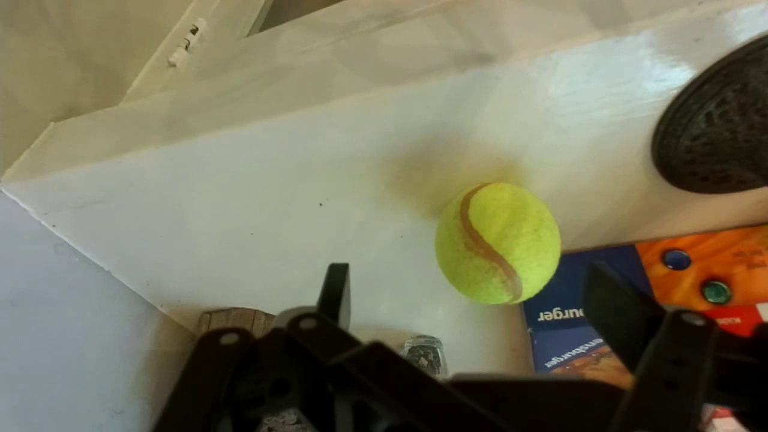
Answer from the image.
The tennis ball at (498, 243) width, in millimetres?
approx. 60 mm
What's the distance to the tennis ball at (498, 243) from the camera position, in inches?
approx. 7.8 in
